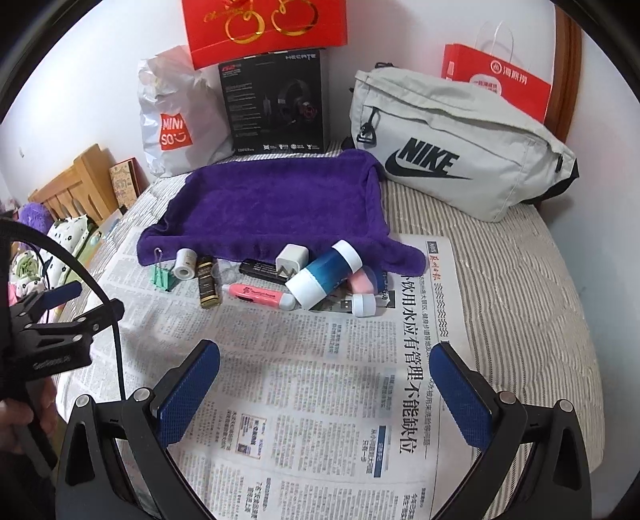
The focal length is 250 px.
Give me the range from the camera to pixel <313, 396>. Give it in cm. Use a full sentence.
Seen from the camera, pixel <313, 396> lies at a depth of 19.6 cm.

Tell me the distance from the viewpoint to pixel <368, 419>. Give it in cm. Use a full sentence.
Pixel <368, 419> is at a depth of 18.2 cm.

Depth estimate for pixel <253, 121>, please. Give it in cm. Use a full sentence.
Pixel <253, 121> lies at roughly 43.7 cm from the camera.

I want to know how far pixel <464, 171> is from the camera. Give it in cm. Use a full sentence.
Pixel <464, 171> sits 30.2 cm from the camera.

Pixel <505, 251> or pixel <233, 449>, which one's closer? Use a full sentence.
Of pixel <233, 449> and pixel <505, 251>, the lower depth value goes to pixel <233, 449>.

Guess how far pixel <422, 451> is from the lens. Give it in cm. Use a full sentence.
Relative to the camera, pixel <422, 451> sits at a depth of 15.9 cm.

